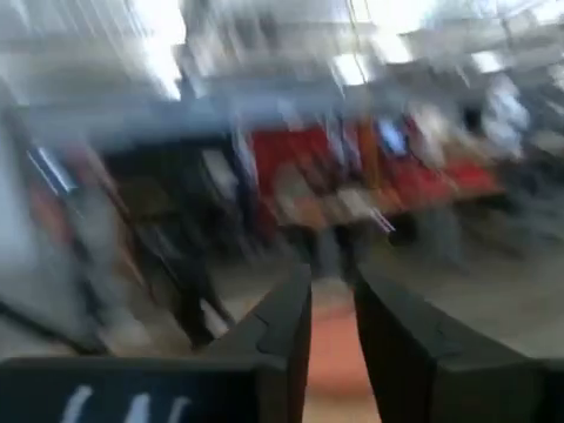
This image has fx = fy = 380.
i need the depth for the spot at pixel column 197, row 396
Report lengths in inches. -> 1.4 in
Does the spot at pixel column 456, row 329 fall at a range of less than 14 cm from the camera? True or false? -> true
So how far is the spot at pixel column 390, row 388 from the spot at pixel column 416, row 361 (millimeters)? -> 16 mm
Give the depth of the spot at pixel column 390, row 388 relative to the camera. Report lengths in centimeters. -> 7.4 cm
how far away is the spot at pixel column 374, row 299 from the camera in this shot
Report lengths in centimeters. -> 8.3 cm
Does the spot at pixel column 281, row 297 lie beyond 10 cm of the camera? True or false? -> false
